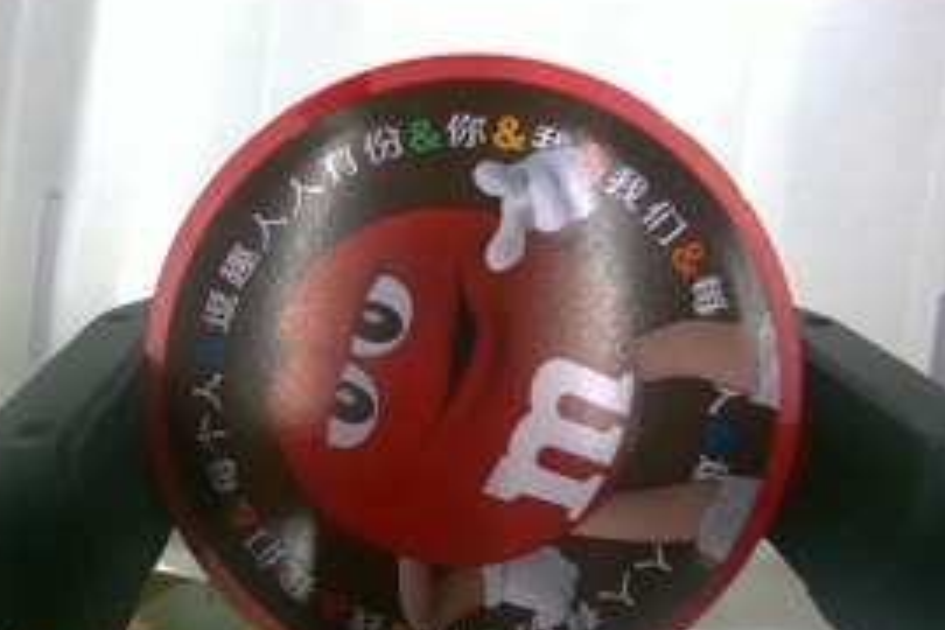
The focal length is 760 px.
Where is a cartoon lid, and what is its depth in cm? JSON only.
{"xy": [470, 348], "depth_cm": 7.7}
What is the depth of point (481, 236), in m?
0.075
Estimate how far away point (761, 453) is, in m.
0.077
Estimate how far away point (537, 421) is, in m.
0.078
